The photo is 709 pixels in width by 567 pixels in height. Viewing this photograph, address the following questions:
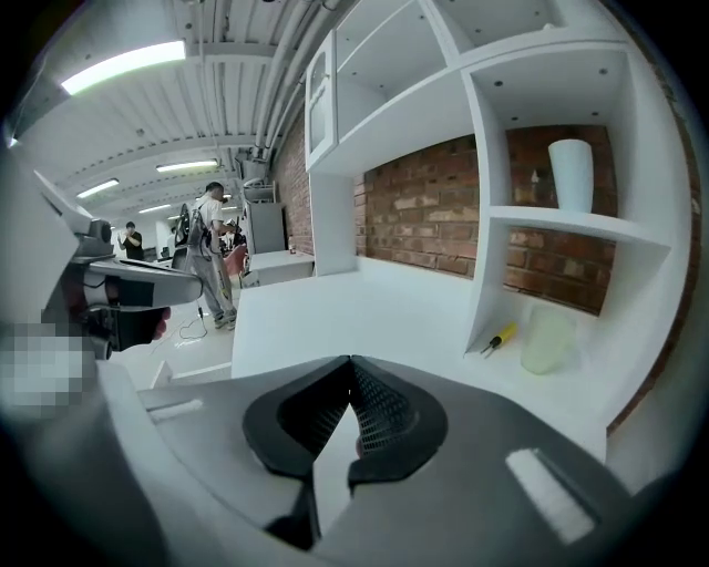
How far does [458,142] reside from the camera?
413 mm

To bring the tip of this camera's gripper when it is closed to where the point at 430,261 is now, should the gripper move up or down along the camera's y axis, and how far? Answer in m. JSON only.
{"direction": "up", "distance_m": 0.116}

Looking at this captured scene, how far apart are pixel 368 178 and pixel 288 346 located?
2.852 feet

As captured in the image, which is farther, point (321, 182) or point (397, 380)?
point (321, 182)

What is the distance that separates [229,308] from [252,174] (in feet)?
11.806

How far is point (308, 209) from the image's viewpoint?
167.8 cm

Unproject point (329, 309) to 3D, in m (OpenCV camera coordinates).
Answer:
(-0.066, 0.094, 0.487)

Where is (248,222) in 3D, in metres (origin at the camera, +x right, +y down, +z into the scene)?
(-1.626, -0.880, 2.333)

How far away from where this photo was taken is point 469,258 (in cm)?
49.2

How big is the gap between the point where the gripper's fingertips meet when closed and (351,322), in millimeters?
310

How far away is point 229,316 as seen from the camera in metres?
1.703

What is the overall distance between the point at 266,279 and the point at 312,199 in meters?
0.823

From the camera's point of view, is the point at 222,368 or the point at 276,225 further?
the point at 276,225

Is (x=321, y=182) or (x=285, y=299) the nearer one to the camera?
(x=285, y=299)

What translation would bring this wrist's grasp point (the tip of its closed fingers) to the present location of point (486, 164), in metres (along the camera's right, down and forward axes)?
(0.193, -0.209, 0.060)

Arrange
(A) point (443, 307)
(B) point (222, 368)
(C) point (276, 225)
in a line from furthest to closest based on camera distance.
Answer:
(C) point (276, 225)
(B) point (222, 368)
(A) point (443, 307)

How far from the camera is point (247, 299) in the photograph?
22.57 inches

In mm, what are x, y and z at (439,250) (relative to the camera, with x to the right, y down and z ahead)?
(329, -101, 584)

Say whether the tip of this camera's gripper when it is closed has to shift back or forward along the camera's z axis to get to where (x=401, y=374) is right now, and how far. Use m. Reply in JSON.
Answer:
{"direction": "back", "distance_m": 0.030}

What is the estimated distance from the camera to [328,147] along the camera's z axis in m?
0.483

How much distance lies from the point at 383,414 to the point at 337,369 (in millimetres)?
36

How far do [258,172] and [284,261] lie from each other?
3525 mm

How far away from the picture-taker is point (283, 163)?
93.59 inches

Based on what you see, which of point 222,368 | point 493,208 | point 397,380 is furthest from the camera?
point 222,368

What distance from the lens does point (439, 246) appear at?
22.88 inches

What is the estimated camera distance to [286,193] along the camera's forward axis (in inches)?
94.32

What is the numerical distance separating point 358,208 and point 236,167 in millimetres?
4193
